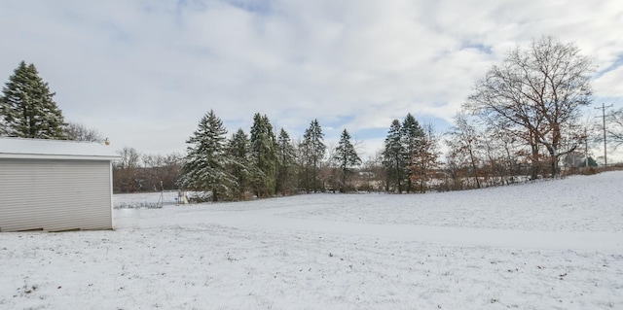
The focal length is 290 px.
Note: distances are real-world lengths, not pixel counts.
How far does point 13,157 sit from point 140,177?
53011 mm

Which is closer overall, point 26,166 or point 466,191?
point 26,166

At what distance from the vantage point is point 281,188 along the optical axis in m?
36.4

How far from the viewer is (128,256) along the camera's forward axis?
7070mm

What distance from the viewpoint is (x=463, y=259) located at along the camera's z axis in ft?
22.2

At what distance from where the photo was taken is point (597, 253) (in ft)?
21.9

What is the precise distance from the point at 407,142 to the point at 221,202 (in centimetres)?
2079

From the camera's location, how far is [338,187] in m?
38.6

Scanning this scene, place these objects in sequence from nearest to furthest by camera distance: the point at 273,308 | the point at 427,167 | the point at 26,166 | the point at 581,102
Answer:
the point at 273,308, the point at 26,166, the point at 581,102, the point at 427,167

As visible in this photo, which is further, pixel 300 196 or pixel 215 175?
pixel 300 196

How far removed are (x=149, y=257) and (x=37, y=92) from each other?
77.8ft

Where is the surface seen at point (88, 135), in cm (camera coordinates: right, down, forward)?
(-2967, -259, 3894)

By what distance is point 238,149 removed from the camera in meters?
31.9

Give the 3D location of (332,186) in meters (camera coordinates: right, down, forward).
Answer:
(2.78, 4.13, 38.91)

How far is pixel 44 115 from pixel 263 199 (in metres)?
18.9

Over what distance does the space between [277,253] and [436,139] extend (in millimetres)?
27721

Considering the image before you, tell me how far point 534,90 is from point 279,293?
2622 cm

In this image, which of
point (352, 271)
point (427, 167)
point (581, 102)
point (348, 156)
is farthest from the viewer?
point (348, 156)

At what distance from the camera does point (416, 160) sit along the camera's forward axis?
30578 mm

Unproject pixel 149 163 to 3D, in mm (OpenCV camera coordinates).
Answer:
(-35589, 1924, 64375)

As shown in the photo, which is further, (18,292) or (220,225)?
(220,225)

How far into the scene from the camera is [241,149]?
3186 centimetres

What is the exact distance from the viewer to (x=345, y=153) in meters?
38.9
